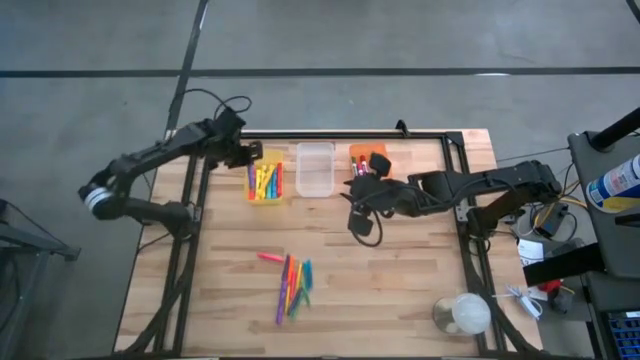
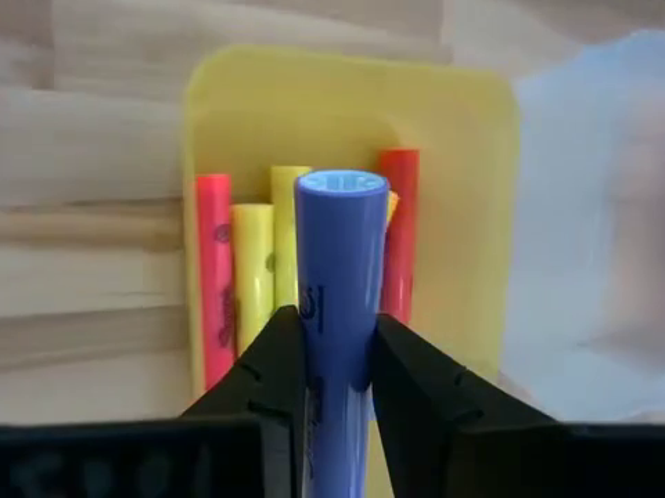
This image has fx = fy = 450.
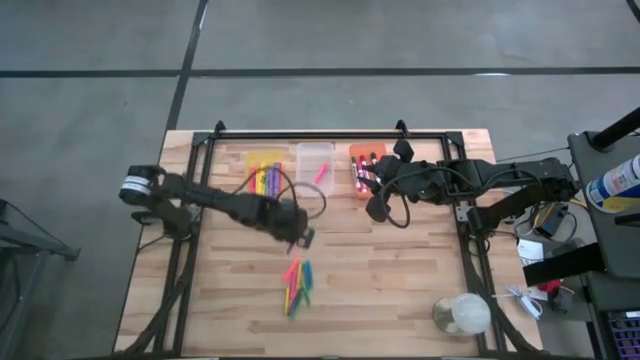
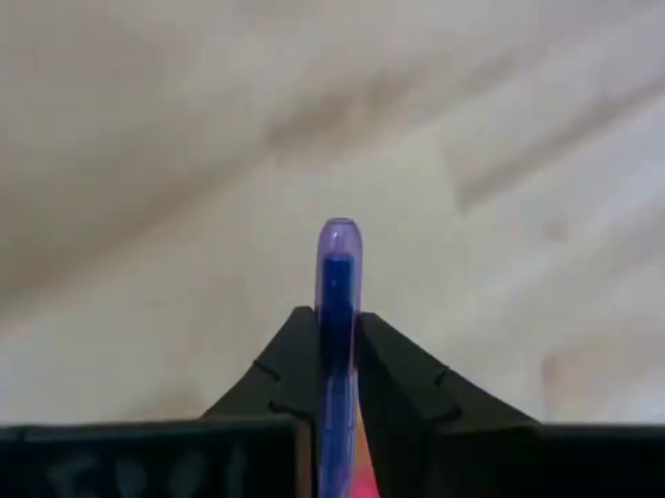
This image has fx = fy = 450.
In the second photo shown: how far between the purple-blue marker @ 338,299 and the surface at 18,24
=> Approx. 161mm
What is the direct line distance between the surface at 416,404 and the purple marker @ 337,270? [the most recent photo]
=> Approx. 41mm
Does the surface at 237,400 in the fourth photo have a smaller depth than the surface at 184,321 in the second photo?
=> Yes
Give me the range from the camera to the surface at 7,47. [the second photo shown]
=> Approx. 154mm
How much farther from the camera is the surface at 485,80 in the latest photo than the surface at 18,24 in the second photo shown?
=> 35mm
